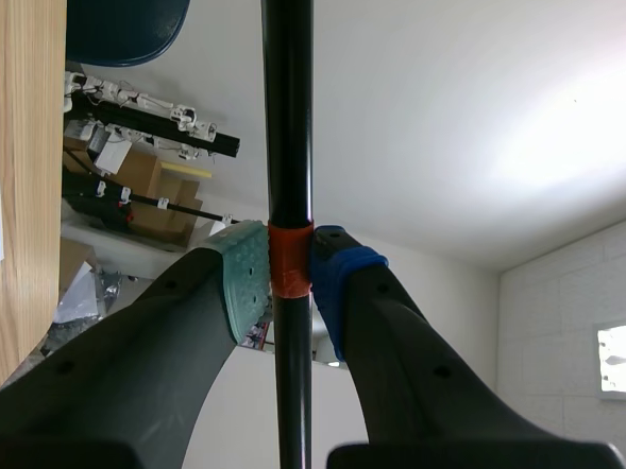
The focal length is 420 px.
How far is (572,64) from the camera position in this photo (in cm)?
119.5

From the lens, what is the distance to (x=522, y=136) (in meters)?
1.518

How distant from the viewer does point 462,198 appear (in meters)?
2.015

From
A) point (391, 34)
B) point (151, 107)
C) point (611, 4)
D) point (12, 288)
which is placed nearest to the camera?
point (12, 288)

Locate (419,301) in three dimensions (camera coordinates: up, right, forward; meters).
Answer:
(-0.431, 0.680, 2.646)

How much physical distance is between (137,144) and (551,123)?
1.821 m

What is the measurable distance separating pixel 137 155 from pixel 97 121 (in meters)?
0.377

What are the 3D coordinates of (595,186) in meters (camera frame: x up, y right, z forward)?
(0.205, 1.197, 1.695)

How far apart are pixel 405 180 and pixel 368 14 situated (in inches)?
36.31

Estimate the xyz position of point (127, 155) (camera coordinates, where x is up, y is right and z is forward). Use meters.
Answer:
(0.396, -0.927, 2.091)

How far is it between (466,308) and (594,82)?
68.33 inches

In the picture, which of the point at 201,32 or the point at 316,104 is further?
the point at 316,104

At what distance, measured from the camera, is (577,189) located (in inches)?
68.68

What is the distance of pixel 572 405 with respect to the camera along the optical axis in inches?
74.89

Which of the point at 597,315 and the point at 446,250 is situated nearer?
the point at 597,315

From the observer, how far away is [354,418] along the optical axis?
2386mm

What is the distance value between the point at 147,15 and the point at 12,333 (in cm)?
35.9

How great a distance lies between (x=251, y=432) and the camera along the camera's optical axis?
226.9 cm

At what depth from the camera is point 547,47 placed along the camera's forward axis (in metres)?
1.161

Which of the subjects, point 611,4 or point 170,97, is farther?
point 170,97

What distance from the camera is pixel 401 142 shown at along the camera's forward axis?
171.6 cm

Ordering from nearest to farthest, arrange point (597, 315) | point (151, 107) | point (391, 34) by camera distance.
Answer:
point (391, 34) < point (151, 107) < point (597, 315)

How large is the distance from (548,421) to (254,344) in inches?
62.50
